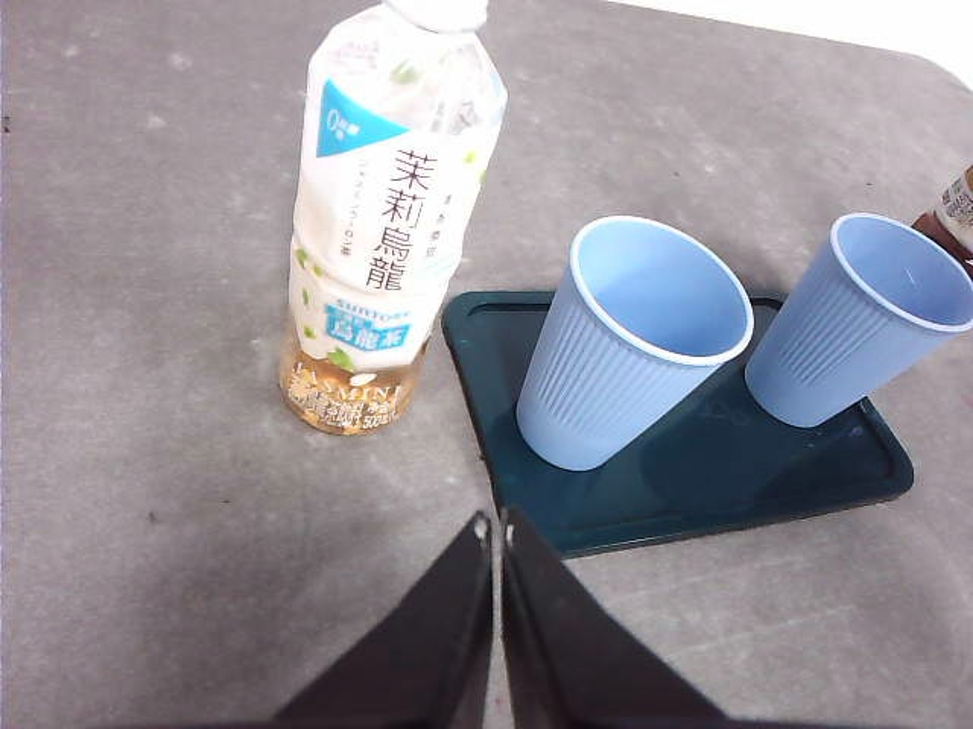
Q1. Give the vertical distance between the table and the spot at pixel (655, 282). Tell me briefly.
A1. It's 85mm up.

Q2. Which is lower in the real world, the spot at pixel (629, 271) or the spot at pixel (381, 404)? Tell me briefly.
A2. It's the spot at pixel (381, 404).

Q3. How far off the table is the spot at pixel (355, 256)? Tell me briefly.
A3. Its height is 111mm.

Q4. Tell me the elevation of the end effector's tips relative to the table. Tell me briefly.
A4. I'd estimate 178mm.

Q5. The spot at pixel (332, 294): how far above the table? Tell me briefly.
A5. It's 88mm up.

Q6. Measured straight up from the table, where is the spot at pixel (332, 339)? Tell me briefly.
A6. Its height is 63mm.

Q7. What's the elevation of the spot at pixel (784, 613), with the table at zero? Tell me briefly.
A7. Its height is 0mm.

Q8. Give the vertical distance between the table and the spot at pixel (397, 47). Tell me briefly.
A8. Its height is 179mm.

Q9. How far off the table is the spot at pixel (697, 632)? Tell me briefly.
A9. Its height is 0mm.

